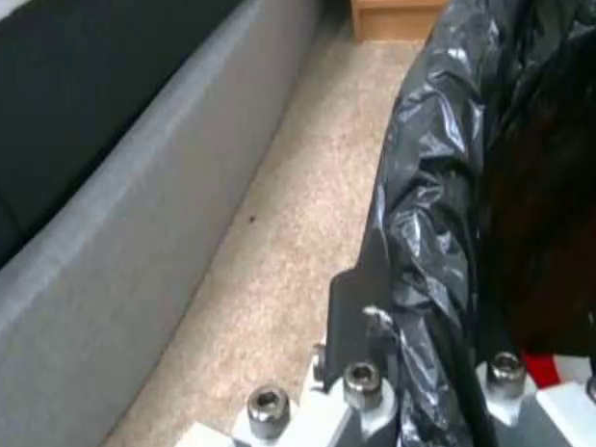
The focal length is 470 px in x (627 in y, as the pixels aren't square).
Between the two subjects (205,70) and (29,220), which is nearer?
(29,220)

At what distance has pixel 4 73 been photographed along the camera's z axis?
1.304 feet

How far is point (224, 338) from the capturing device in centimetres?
51.3

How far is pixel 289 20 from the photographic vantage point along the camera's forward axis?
2.542ft

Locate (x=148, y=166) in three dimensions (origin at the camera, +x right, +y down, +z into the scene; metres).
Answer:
(-0.151, -0.043, 0.497)

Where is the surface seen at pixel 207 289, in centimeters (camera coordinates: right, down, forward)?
(-10.7, 6.0, 57.3)

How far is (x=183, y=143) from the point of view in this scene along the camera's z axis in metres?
0.544

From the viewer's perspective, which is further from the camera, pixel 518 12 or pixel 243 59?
pixel 243 59

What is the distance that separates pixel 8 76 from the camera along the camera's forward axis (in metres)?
0.400

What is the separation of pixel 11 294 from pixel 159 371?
164mm

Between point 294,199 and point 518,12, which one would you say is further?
point 294,199

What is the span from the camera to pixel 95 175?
1.541ft

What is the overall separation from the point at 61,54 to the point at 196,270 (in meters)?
0.226

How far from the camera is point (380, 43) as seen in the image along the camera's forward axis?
2.826ft

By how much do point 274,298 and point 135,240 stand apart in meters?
0.153

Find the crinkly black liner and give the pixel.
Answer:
[438,217]

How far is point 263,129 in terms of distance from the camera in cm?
71.7

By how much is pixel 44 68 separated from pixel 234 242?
0.857ft
